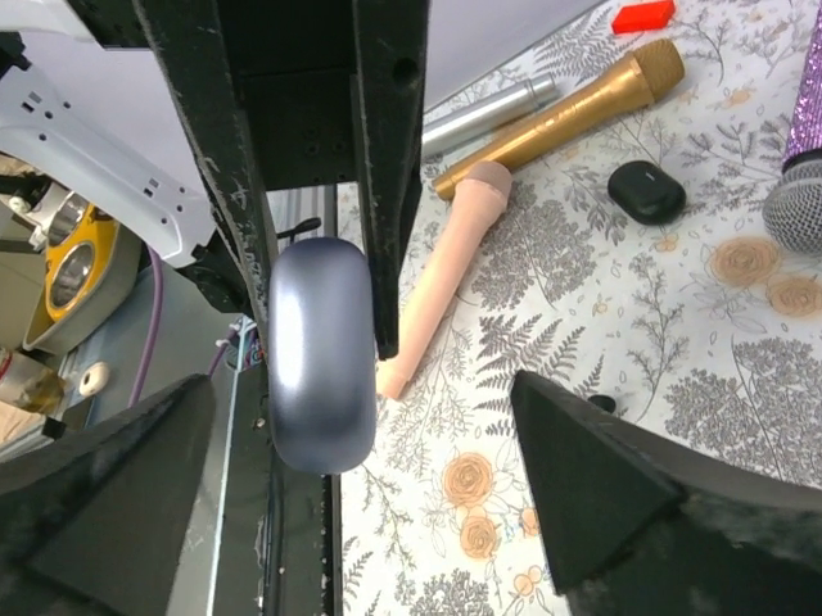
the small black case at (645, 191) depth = 41cm
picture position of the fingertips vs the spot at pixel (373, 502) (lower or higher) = Higher
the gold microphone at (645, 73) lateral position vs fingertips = 23cm to the right
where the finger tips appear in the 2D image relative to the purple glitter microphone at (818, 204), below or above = Below
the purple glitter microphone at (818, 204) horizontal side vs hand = Right
